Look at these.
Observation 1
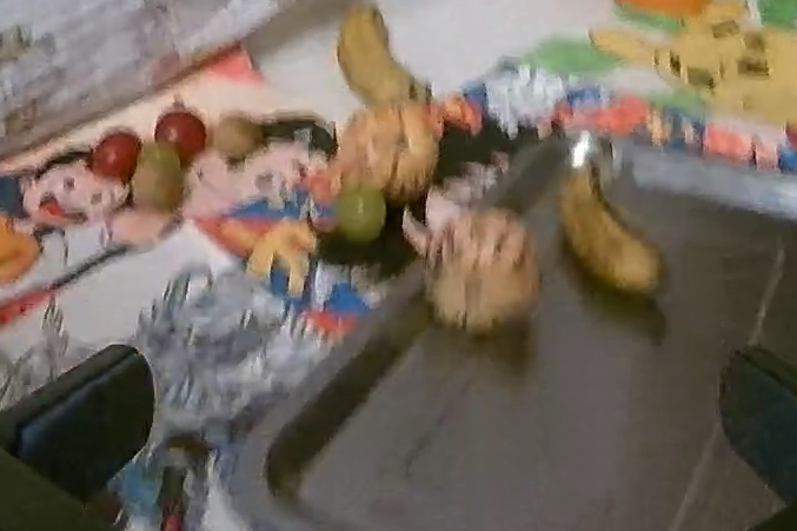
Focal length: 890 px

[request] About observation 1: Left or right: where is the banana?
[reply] Right.
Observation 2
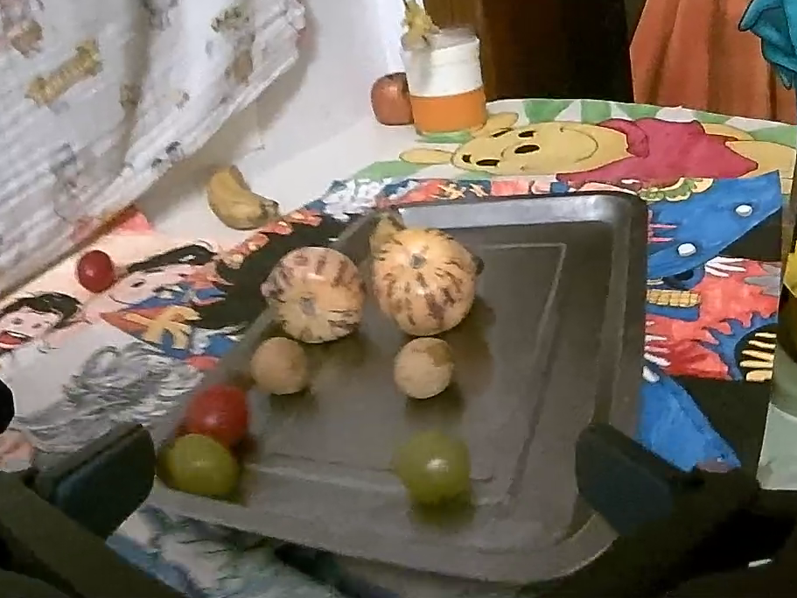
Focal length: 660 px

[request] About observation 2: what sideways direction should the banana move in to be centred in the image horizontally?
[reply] Right.
